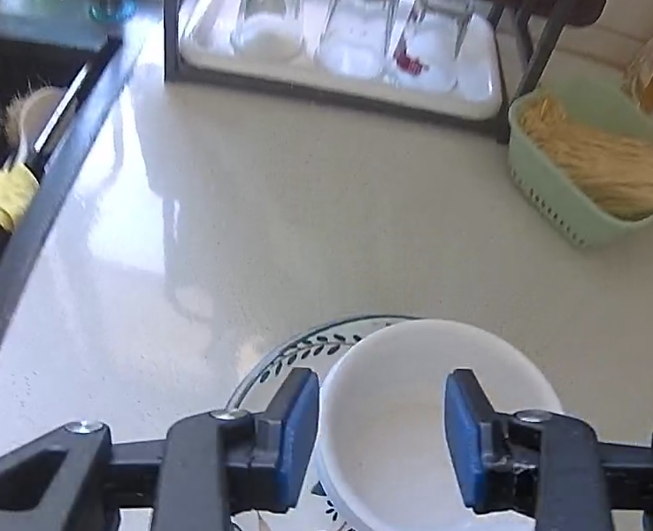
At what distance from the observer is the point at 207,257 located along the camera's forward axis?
1.400 ft

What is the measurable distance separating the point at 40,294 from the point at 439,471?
0.26 m

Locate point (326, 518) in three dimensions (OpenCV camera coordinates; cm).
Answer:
(-0.1, 12.6, 31.4)

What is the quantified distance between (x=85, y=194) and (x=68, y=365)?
13.1cm

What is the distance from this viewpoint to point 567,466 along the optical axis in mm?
84

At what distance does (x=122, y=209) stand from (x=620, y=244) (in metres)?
0.38

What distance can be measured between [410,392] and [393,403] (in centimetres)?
1.1

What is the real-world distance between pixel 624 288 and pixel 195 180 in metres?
0.33

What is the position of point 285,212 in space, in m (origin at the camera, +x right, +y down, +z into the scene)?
(-0.029, -0.036, 0.458)

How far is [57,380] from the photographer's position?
361 mm

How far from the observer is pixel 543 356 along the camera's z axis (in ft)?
1.39

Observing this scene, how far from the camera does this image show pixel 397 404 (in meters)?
0.33

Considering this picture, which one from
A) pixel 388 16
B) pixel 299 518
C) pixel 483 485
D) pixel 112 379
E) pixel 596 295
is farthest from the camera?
pixel 388 16

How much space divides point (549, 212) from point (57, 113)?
1.301 ft

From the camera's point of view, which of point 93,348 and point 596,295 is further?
point 596,295

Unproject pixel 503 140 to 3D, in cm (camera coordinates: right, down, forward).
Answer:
(14.7, -10.4, 53.3)

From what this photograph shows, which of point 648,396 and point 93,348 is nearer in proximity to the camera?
point 93,348

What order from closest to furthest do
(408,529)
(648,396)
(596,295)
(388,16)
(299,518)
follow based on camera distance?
(408,529), (299,518), (648,396), (596,295), (388,16)

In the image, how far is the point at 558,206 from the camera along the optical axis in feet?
1.51

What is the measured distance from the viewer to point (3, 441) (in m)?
0.33

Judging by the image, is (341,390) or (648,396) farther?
(648,396)

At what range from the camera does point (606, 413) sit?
1.324 feet

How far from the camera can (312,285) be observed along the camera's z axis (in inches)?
16.87
